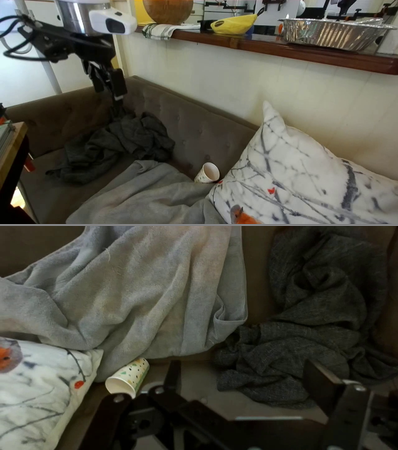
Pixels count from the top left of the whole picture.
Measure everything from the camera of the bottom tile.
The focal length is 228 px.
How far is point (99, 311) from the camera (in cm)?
54.7
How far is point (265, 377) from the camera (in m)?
0.635
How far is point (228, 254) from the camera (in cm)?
57.4
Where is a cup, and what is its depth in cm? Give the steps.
Pixel: (132, 375)
Endpoints: (117, 371), (142, 383)
Size in pixels = sqrt((142 - 117)^2 + (383 - 371)^2) = 28 px
Real size ≈ 7.3 cm
Distance from the camera = focal length * real size / size in pixels = 228 * 7.3 / 28 = 59.4 cm
